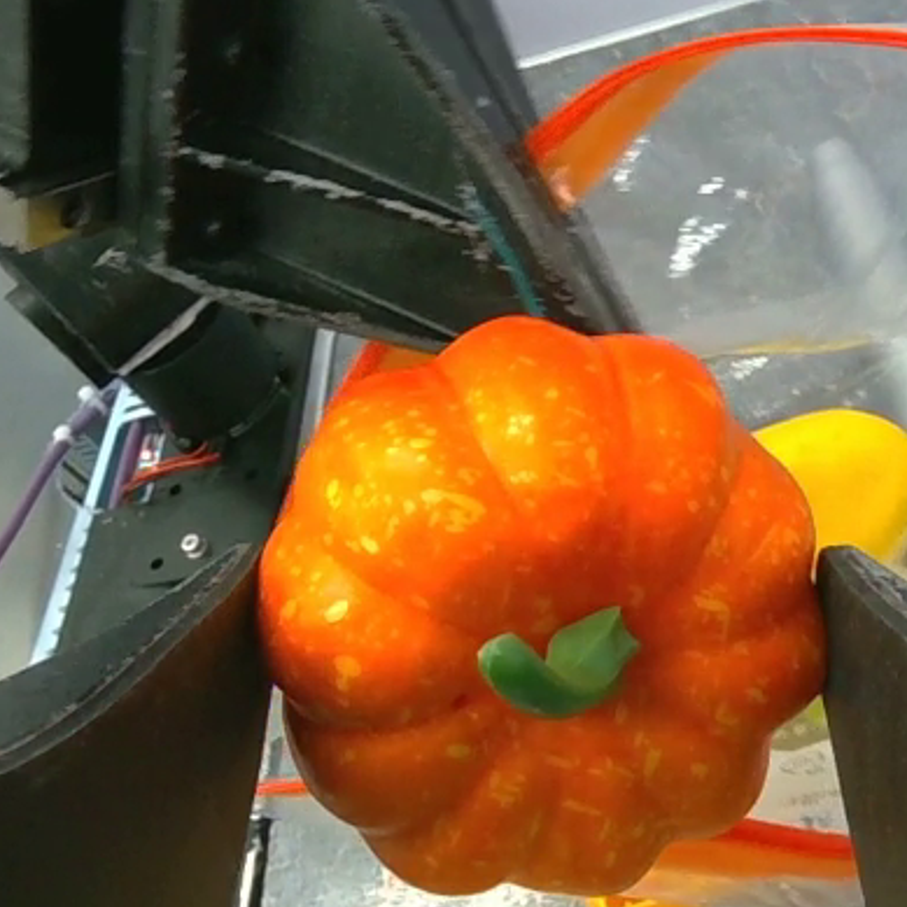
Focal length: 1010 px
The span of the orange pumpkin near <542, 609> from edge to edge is 7 centimetres.
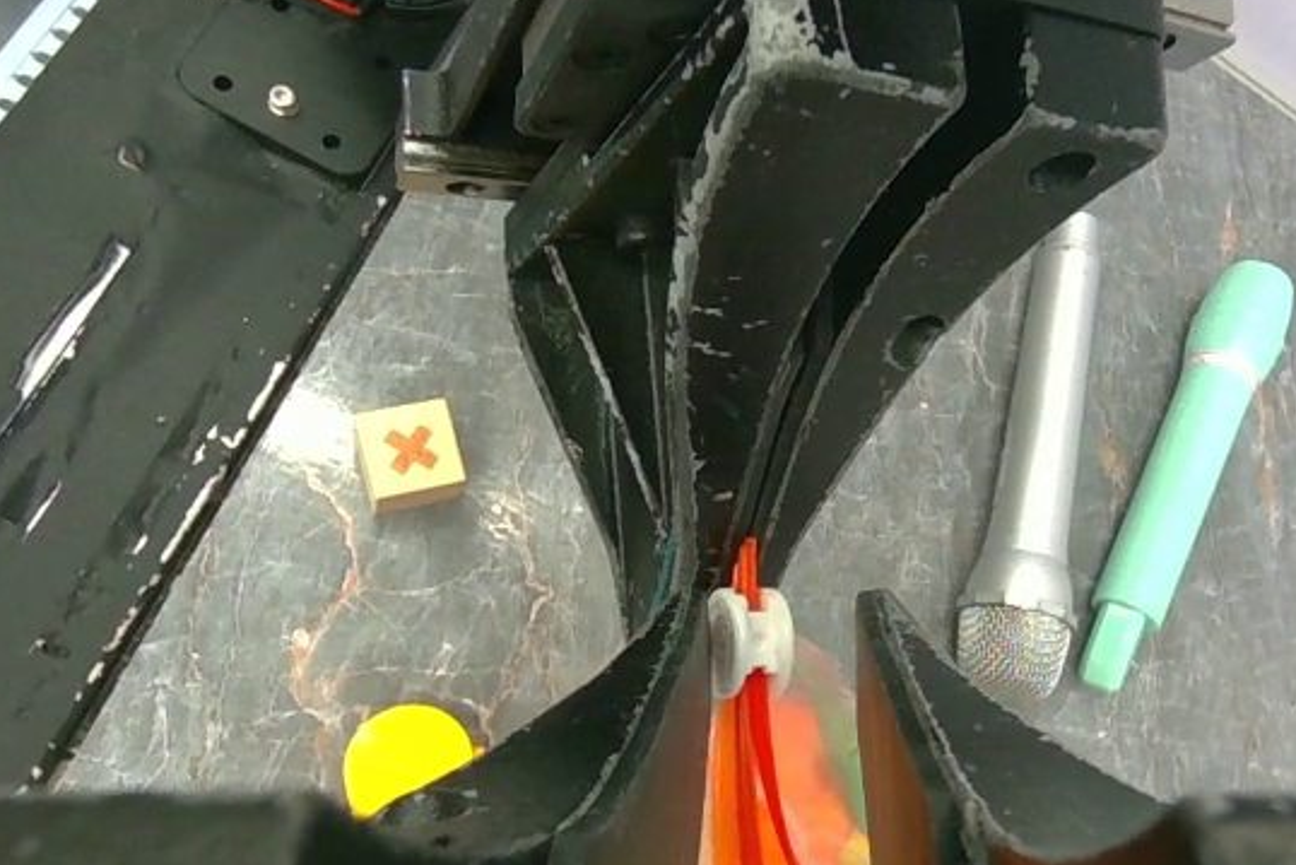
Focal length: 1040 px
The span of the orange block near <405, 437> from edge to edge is 3 centimetres.
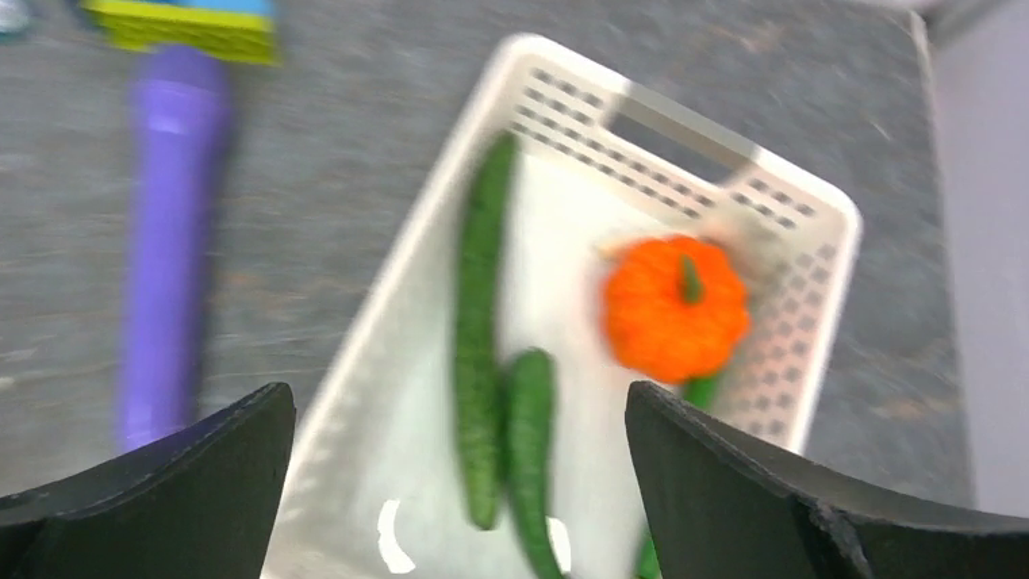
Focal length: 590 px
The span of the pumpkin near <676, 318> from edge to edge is 8 centimetres.
